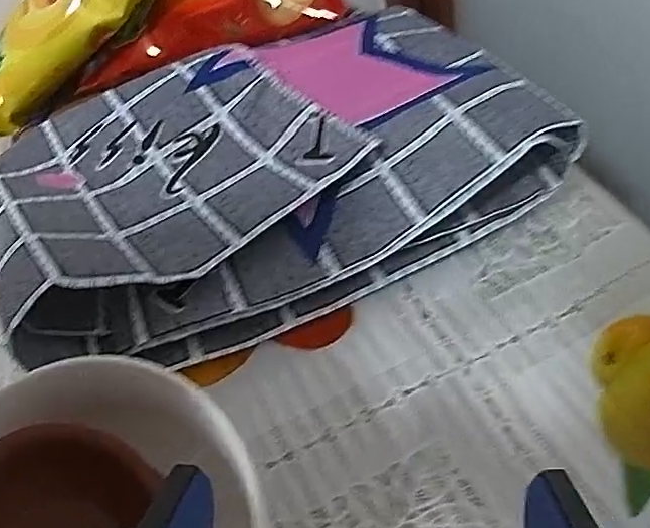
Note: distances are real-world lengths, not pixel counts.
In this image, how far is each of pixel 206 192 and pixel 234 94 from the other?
0.063m

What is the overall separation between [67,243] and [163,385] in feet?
0.300

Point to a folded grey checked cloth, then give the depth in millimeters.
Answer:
(253, 199), 264 millimeters

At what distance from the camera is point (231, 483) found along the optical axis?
15.1 cm

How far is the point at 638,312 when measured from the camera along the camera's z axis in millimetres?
218

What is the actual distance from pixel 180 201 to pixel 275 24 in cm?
14.7

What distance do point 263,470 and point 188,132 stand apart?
0.173 m

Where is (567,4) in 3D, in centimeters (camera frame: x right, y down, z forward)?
(17.4, -19.6, 40.4)

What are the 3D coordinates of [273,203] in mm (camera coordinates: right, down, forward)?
(-21, -25, 256)

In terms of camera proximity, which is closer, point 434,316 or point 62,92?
point 434,316

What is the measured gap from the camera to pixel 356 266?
23.8 cm

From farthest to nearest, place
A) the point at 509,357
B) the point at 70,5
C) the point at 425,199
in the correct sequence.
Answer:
the point at 70,5
the point at 425,199
the point at 509,357

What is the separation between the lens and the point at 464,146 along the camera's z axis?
24.4 centimetres

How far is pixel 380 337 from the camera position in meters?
0.235

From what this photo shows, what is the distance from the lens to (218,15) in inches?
14.33

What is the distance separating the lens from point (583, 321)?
0.222 metres

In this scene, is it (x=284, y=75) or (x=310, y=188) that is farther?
(x=284, y=75)

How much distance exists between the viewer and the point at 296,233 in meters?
0.254

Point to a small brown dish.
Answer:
[33, 510]
